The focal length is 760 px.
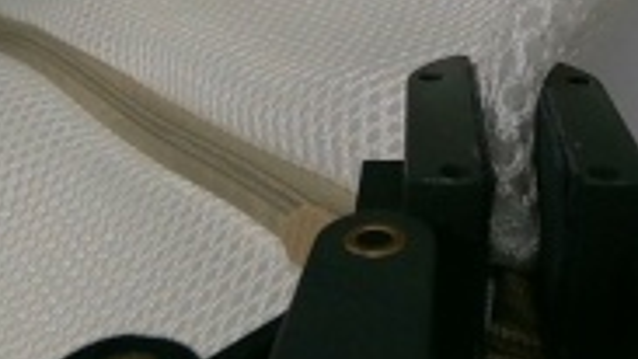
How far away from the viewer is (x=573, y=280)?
0.251ft

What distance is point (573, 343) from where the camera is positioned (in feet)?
0.257

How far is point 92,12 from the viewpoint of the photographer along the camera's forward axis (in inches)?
10.14

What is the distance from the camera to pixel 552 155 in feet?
0.278

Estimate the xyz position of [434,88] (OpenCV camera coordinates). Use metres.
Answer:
(0.016, -0.012, 0.102)

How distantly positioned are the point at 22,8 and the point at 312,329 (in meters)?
0.247

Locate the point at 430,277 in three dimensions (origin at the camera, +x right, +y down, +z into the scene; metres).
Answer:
(0.010, 0.009, 0.067)

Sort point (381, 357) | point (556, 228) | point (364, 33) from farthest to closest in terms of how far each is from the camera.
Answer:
point (364, 33)
point (556, 228)
point (381, 357)

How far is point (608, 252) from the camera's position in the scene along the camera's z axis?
7.5cm

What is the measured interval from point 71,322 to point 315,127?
7.4 cm

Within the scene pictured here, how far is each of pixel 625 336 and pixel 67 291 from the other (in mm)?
153

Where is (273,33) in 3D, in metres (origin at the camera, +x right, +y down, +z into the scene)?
(-0.012, -0.042, 0.218)

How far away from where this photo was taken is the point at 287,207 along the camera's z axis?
18.1cm

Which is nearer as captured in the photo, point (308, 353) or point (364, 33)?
point (308, 353)

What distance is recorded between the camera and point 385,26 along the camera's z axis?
0.207 m

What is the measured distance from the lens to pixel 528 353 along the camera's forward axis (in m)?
0.090

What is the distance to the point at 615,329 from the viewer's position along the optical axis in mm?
77

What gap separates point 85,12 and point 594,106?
0.207 metres

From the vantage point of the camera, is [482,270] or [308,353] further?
[482,270]

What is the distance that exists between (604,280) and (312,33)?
150 mm

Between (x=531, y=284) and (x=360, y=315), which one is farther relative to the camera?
(x=531, y=284)

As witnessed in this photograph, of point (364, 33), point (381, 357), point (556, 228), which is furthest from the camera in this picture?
point (364, 33)

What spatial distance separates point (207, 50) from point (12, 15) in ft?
0.306
